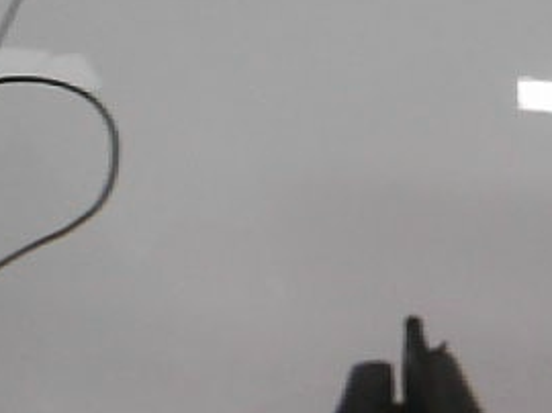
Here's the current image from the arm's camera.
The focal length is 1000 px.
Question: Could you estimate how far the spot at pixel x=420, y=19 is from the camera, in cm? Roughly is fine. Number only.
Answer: 36

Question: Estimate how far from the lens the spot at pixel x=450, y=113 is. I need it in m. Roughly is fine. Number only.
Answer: 0.36

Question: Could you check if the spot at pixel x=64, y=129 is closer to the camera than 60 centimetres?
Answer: Yes

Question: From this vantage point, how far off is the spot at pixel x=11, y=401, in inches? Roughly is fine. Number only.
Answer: 16

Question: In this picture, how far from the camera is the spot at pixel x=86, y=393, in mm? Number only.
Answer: 404

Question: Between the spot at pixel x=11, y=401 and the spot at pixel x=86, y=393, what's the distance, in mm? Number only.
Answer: 33

